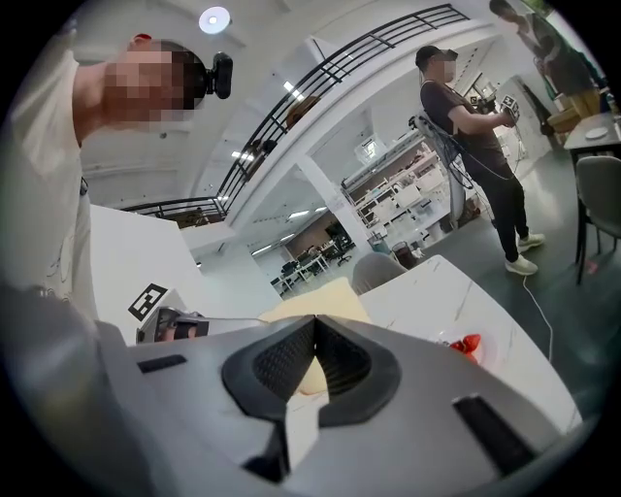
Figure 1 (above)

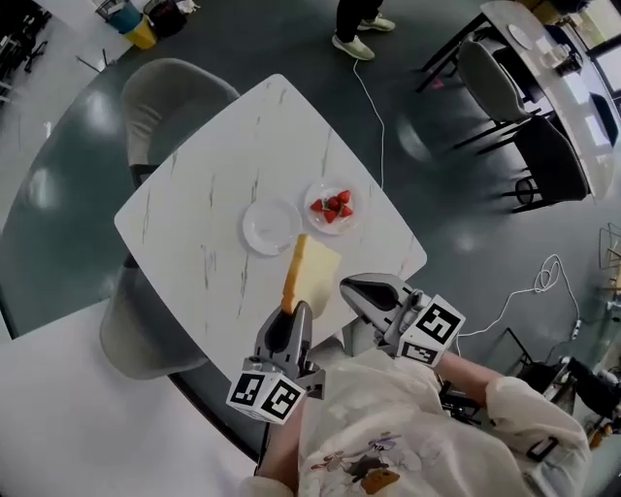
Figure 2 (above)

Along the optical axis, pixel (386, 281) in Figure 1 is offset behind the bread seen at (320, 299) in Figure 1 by 68 centimetres.
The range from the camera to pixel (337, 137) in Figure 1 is 263 centimetres.
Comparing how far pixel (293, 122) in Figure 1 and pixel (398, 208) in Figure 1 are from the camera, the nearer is pixel (398, 208) in Figure 1.
